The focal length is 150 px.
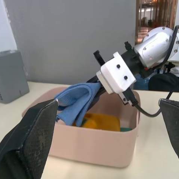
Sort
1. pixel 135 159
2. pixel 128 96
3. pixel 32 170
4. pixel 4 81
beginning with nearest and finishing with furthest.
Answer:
pixel 32 170, pixel 128 96, pixel 135 159, pixel 4 81

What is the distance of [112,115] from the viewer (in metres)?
0.397

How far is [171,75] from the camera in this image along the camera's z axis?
38.87 inches

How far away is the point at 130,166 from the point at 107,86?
16.5cm

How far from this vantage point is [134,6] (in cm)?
50.4

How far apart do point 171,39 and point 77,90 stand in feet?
0.609

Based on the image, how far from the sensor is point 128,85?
221 mm

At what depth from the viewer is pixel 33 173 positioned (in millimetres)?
65

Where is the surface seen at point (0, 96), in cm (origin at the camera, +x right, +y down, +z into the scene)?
(-34.4, 2.7, 58.1)

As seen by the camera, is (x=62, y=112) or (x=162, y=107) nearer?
(x=162, y=107)

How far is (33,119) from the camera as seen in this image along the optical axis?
0.227 ft

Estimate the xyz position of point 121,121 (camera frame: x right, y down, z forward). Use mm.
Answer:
(84, 84, 385)

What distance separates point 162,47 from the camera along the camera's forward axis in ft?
0.786

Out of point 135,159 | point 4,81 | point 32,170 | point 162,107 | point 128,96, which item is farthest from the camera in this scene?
point 4,81

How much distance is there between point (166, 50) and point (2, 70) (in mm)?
549

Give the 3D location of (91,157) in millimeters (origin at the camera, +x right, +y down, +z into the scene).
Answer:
(3, 131, 283)

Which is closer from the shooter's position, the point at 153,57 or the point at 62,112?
the point at 153,57

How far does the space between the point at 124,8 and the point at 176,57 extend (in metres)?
0.360

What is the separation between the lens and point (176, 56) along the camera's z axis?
0.809ft

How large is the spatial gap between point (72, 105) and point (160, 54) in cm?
19.0

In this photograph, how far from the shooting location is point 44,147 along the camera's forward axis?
7.6cm

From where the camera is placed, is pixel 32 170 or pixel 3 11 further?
pixel 3 11

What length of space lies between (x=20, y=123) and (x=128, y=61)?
0.705ft
